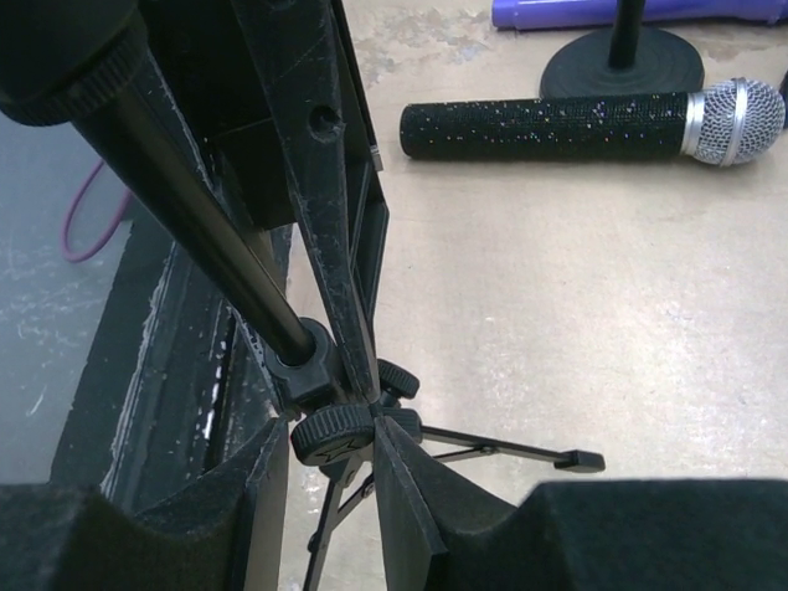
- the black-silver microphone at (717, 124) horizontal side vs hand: right
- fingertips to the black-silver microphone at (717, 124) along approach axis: 8.4 inches
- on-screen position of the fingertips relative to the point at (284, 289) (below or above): below
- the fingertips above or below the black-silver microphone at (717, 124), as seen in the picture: below
